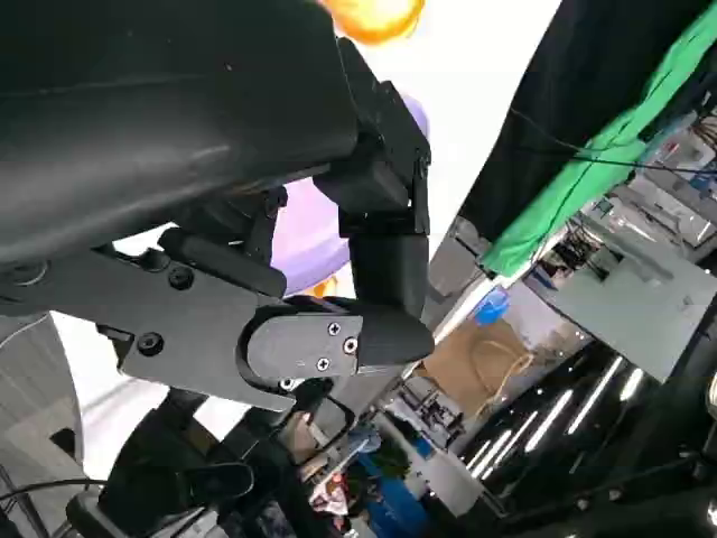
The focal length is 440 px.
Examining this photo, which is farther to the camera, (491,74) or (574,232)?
(574,232)

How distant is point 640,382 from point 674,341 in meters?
3.219

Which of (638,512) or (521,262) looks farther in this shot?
(638,512)

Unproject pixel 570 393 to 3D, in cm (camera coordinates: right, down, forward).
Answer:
(195.7, 117.4, 416.3)

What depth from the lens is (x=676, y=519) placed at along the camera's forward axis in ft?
8.384

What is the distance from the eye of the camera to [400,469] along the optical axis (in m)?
3.916

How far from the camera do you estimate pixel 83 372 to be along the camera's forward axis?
31.6 centimetres

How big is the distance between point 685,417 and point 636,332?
9.650ft

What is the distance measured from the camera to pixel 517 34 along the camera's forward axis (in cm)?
43.4

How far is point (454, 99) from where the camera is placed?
43.4 centimetres

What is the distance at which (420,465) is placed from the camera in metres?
4.158

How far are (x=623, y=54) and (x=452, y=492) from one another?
423.8 cm

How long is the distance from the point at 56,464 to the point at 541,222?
1730 millimetres

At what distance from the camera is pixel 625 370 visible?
157.49 inches

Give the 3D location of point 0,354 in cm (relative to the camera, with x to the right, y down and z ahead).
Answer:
(-85.3, 19.8, 102.2)

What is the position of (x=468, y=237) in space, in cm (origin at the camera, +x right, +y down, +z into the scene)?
(23.4, -7.6, 99.4)

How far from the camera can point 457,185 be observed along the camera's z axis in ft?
2.088

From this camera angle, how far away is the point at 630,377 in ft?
12.894

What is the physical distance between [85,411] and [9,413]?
112.9 cm

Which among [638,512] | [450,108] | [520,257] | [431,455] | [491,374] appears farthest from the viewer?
[431,455]

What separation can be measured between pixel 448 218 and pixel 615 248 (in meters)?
0.819

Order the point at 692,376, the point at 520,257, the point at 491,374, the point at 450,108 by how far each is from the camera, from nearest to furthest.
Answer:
the point at 450,108
the point at 520,257
the point at 491,374
the point at 692,376
